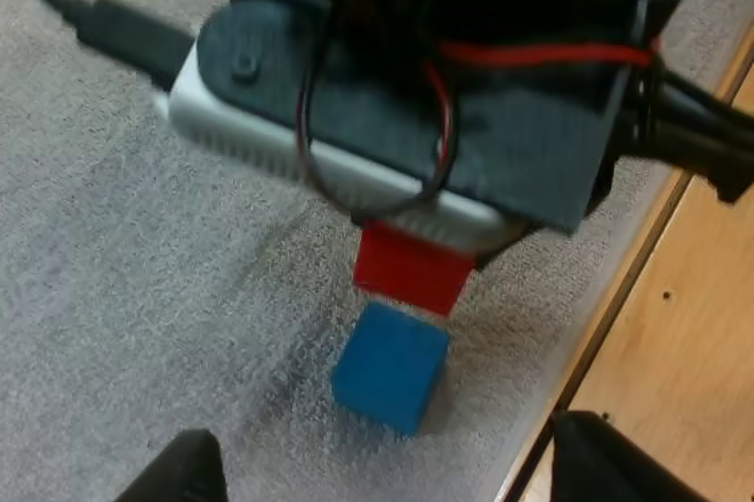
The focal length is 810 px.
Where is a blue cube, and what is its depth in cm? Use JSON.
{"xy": [388, 369], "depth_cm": 34.4}
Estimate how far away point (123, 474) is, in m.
0.372
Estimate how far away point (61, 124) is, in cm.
46.1
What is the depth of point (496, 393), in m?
0.378
